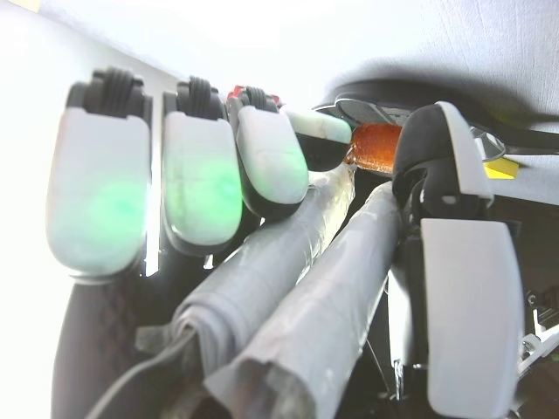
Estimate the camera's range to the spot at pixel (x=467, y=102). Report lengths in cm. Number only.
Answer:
16.5
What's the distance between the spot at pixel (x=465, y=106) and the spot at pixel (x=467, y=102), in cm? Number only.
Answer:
0.3
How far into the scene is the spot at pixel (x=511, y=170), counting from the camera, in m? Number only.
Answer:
0.268
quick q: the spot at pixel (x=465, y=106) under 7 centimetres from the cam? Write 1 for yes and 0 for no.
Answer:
0
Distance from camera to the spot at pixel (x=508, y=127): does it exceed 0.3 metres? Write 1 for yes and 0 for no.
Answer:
0
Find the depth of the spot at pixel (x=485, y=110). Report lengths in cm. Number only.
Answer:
17.1
